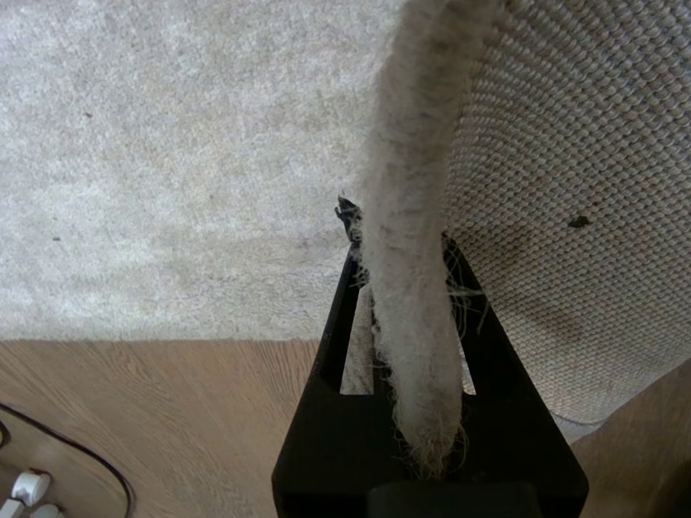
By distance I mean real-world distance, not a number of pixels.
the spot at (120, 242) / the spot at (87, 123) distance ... 10 centimetres
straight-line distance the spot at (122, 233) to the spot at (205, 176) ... 10 centimetres
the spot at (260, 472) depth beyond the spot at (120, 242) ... 25 centimetres
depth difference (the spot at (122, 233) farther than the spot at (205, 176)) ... 5 centimetres
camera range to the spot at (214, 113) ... 29 centimetres
